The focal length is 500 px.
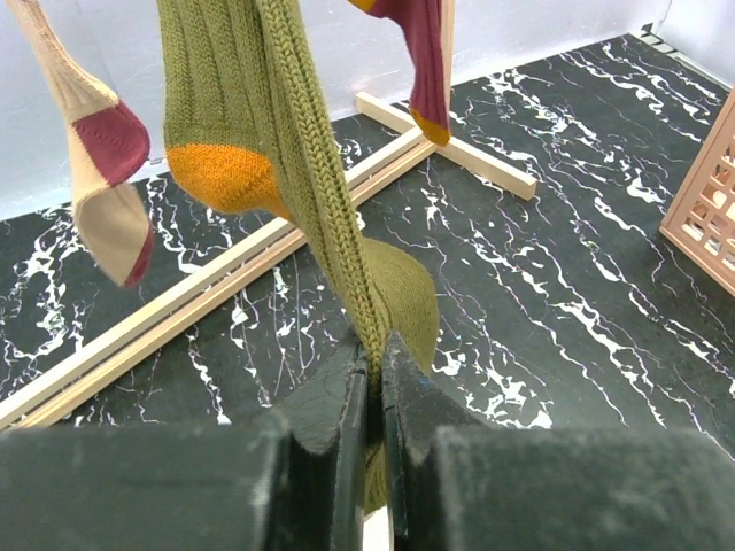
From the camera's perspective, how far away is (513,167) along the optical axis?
572 mm

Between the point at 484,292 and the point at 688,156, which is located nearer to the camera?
the point at 484,292

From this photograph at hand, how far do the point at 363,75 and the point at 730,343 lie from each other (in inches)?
19.94

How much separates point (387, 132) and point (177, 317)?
348 millimetres

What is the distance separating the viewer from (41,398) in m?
0.381

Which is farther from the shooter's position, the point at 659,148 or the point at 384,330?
the point at 659,148

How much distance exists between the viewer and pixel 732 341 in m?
0.407

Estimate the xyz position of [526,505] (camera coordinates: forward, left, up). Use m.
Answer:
(0.030, -0.010, -0.014)

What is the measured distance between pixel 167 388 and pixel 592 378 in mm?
354

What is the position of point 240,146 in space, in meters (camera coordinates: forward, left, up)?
(0.151, 0.038, 0.039)

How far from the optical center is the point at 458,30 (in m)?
0.653

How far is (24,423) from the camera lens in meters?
0.379

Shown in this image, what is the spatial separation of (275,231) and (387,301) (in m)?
0.344

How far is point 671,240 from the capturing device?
48.1cm

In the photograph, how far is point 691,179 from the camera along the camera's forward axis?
43.8cm

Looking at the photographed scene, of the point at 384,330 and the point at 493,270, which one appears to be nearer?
the point at 384,330

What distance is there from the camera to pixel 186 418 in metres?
0.404
